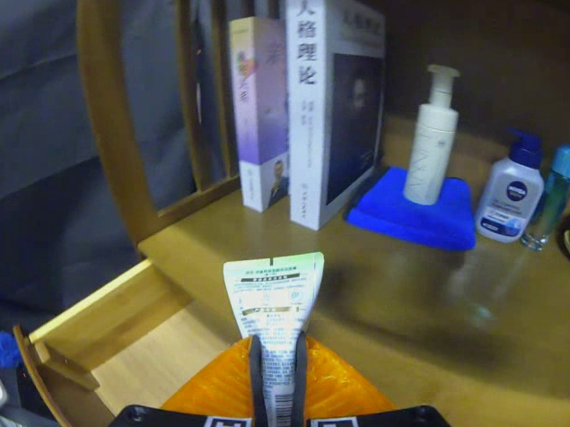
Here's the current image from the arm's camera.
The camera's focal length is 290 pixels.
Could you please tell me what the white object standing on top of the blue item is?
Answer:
It is a white pump bottle.
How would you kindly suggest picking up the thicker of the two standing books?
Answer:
Grip it firmly by the spine, keeping it upright.
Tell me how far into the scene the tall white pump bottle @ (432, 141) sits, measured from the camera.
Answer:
roughly 10.6 inches
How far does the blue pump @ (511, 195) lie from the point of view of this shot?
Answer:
roughly 9.1 inches
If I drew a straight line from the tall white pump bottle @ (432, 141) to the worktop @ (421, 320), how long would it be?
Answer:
roughly 7.9 inches
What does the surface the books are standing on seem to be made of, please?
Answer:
Wood, or a wood-look material.
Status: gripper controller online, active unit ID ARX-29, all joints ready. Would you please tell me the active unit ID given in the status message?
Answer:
The active unit ID is ARX-29.
